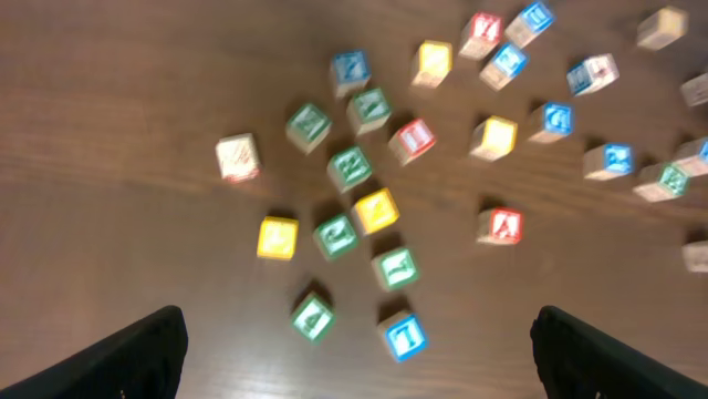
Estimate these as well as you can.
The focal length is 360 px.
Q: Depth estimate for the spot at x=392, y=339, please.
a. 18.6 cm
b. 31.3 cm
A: b. 31.3 cm
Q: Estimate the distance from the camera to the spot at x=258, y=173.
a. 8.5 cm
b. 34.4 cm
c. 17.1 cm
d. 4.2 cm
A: b. 34.4 cm
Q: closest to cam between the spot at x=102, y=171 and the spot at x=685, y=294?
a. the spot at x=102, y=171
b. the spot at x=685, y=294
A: a. the spot at x=102, y=171
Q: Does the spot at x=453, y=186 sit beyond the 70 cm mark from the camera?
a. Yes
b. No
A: b. No
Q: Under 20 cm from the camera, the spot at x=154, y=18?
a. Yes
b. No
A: b. No
